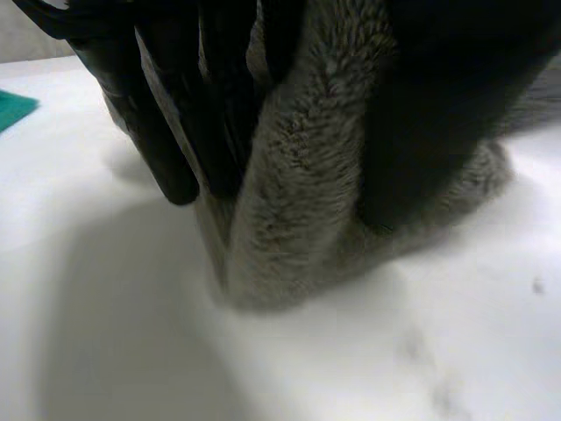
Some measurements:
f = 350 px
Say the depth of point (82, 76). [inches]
15.0in
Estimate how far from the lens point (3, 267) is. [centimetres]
13.5cm
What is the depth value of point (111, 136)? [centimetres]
22.8cm
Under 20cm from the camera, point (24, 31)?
no
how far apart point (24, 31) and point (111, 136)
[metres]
0.449m
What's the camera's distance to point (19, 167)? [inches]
7.4in
